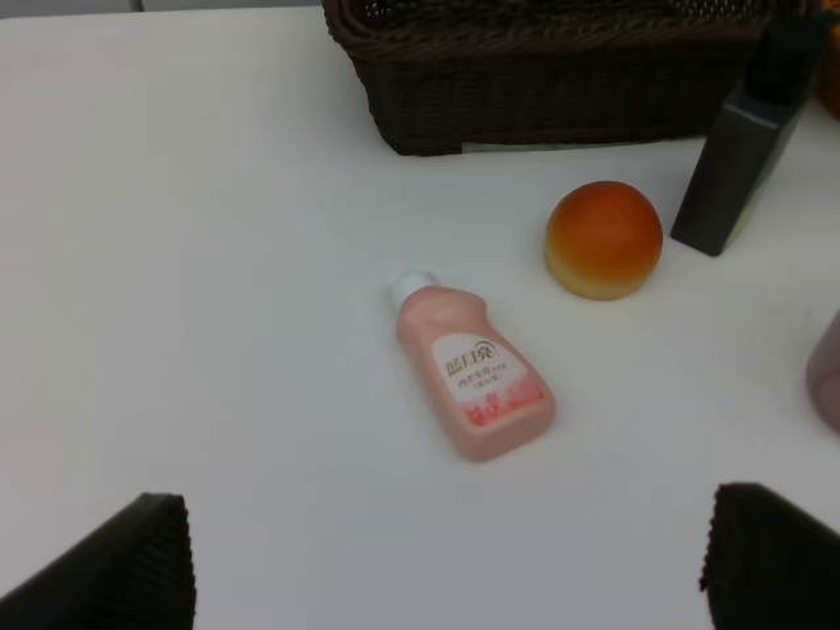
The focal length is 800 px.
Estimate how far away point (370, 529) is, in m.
0.395
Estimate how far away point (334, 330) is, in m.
0.464
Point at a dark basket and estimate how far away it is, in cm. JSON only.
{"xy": [456, 72], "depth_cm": 48.7}
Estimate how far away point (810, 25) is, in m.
0.395
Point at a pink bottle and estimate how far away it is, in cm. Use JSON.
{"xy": [494, 403], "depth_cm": 39.9}
